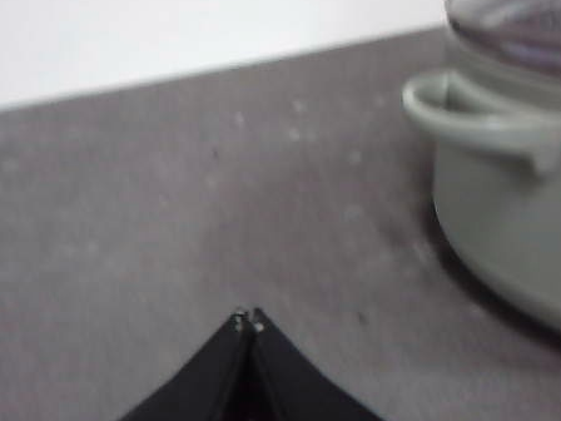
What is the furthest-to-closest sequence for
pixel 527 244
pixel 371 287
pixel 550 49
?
pixel 371 287 → pixel 527 244 → pixel 550 49

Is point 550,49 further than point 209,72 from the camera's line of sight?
No

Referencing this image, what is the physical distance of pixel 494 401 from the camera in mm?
256

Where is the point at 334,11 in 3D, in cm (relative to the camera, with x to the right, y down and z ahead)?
(7.2, -26.5, 76.7)

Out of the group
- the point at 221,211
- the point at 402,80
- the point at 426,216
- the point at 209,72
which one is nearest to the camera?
the point at 426,216

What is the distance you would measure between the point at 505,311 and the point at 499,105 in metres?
0.12

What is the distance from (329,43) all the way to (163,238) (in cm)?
48.0

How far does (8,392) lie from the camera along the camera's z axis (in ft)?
0.97

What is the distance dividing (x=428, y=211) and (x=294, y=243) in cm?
9.4

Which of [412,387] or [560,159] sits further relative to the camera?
[412,387]

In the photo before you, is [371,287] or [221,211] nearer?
[371,287]

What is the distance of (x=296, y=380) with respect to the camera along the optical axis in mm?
95

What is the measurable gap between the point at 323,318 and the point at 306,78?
417 millimetres

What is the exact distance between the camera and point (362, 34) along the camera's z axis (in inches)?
31.09

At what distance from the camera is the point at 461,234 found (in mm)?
296

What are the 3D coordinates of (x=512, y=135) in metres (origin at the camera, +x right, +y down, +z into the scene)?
(0.085, -0.027, 0.216)

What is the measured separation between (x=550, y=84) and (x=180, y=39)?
2.005 feet

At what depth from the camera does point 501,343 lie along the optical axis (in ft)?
0.93

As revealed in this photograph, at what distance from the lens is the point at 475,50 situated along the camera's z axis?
25.2 centimetres

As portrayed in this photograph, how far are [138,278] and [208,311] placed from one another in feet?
0.21

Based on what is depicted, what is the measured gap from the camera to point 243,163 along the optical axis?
49.5cm

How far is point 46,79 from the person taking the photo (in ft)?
2.46

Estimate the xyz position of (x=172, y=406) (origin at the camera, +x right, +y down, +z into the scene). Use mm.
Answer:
(-17, 30, 86)
